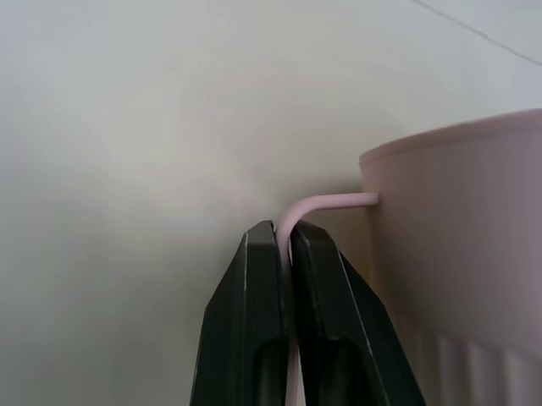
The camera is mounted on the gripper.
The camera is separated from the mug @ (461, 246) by 7 cm.
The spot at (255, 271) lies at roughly 7 cm from the camera.
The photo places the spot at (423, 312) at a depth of 8 cm.
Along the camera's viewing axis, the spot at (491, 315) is 7 cm out.
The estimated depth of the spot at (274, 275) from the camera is 6 cm.
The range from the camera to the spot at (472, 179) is 7 cm.
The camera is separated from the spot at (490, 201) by 7 cm.
